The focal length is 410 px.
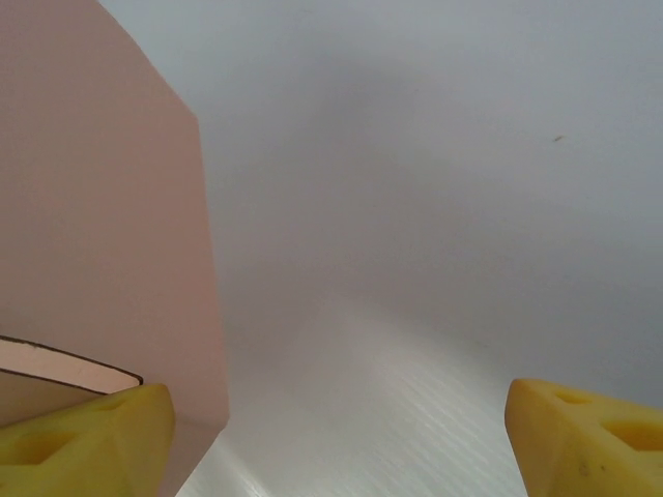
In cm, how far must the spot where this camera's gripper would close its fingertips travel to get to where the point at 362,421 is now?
11.6

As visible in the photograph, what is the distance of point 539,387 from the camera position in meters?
0.085

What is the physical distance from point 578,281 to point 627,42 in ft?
0.452

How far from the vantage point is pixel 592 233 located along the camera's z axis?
18.9 cm

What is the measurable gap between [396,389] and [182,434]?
11.8cm

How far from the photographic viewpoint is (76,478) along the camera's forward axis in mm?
61

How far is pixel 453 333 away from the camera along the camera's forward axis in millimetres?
197

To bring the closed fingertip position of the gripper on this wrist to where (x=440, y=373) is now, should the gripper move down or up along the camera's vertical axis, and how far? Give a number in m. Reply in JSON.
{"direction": "down", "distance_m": 0.024}

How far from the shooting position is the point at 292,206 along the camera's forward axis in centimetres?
26.2

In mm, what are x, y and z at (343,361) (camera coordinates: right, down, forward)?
(5, 60, 212)

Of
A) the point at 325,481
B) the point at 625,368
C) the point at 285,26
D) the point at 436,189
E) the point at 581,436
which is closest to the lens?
the point at 581,436

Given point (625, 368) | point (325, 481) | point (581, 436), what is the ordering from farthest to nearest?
1. point (325, 481)
2. point (625, 368)
3. point (581, 436)

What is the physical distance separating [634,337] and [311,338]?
0.150 meters

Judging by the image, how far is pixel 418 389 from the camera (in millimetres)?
193

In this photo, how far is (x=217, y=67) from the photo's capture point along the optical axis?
35.0cm

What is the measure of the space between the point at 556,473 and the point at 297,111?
0.878 feet

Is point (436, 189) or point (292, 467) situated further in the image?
point (436, 189)

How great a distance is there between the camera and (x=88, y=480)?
65 mm

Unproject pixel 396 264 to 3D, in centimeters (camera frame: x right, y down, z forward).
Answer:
(3.4, 0.9, 22.1)

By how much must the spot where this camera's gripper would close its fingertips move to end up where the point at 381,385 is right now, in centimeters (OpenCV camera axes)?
(2.3, 3.3, 10.7)

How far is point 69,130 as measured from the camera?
9.7 cm

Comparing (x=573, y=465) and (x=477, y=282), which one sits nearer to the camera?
(x=573, y=465)

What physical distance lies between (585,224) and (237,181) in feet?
0.708

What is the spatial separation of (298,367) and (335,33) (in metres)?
0.246

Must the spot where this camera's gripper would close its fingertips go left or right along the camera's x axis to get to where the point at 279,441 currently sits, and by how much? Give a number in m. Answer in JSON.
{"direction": "left", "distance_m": 0.029}

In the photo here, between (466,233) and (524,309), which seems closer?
(524,309)

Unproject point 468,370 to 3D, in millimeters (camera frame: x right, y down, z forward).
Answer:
(63, 57, 188)
